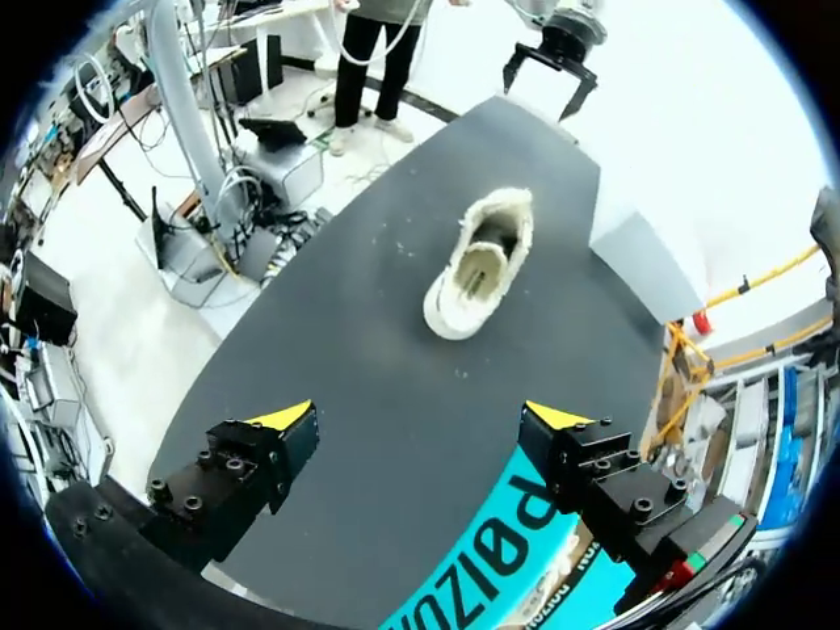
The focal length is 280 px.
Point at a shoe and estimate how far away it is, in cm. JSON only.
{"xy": [488, 256], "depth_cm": 33.0}
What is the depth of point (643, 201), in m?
0.375
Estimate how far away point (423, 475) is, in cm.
29.1
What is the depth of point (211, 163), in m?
0.673
